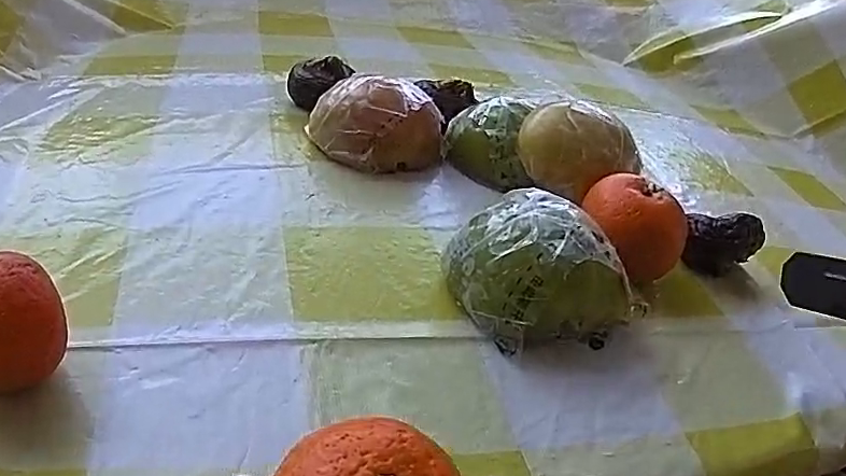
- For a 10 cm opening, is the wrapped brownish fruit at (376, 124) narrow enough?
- yes
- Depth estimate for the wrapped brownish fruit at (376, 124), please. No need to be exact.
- It's about 28 cm away.
